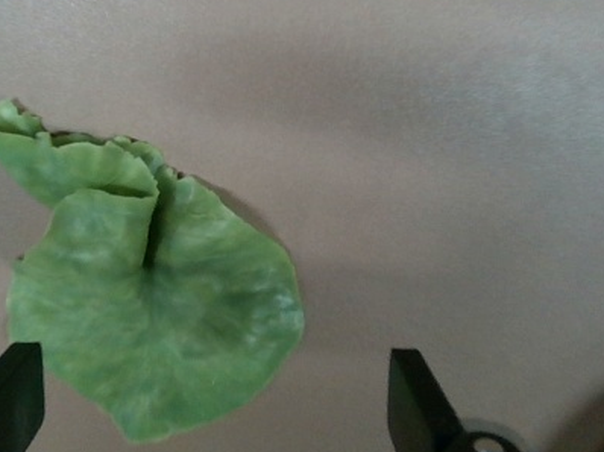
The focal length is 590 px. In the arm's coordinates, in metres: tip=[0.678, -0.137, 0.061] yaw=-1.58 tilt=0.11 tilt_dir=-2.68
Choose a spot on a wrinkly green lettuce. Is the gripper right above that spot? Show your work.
Wrinkly green lettuce: pixel (160, 305)
Spot straight below the gripper: (218, 290)
Gap right in the image ~ -0.022 m
Gap up in the image ~ -0.007 m
Image right, in the arm's axes = (cos(yaw), sin(yaw)) = (cos(-1.58), sin(-1.58)) = (-0.009, -1.000)
Image up, in the arm's axes = (-sin(yaw), cos(yaw)) = (1.000, -0.009)
Move = gap right * image right + gap up * image up = -0.022 * (-0.009, -1.000) + (-0.007) * (1.000, -0.009) = (-0.007, 0.022) m
Target = tip + move = (0.678, -0.137) + (-0.007, 0.022) = (0.671, -0.115) m
Distance to move = sqrt((-0.007)**2 + 0.022**2) = 0.023 m
Lined up (within 0.02 m)? 0.023 >= 0.02, so no
